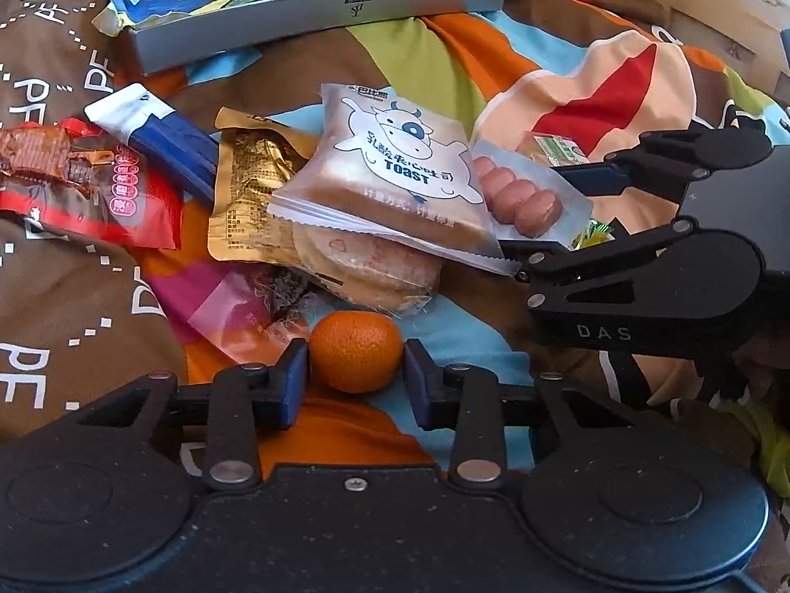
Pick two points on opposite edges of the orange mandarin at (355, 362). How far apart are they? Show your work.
Real span ≈ 2.9 cm
Edge pixels: (355, 311), (355, 394)
Span in the image = 394 − 311 = 83 px
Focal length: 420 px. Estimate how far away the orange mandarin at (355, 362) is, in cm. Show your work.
Distance = focal length × real span / span in the image = 420 × 2.9 / 83 = 14.7 cm
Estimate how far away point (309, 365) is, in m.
0.15
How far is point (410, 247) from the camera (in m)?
0.17
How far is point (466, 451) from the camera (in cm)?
6.6
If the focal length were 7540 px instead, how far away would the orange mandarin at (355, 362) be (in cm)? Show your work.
Distance = focal length × real span / span in the image = 7540 × 2.9 / 83 = 263.4 cm
